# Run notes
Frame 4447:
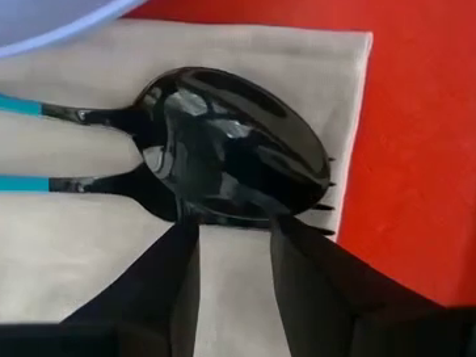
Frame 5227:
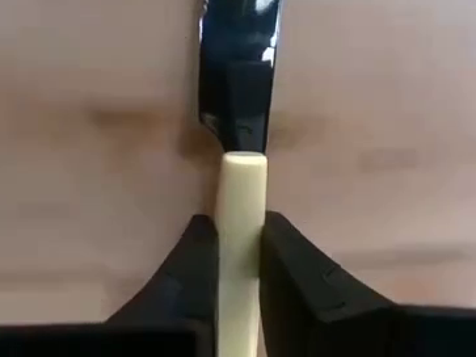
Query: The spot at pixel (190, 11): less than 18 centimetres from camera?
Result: yes
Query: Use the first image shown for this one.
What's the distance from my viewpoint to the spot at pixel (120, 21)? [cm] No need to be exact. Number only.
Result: 14
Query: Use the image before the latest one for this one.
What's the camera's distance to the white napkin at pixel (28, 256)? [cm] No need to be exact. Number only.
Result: 15
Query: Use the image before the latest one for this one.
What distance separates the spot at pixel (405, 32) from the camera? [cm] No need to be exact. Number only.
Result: 13
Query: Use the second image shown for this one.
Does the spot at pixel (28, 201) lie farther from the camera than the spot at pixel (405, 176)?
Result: no
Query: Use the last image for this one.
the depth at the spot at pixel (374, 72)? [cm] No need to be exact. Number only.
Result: 11
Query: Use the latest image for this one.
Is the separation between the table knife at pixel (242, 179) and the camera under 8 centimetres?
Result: no
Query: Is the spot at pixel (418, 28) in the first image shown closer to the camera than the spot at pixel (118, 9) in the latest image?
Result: no
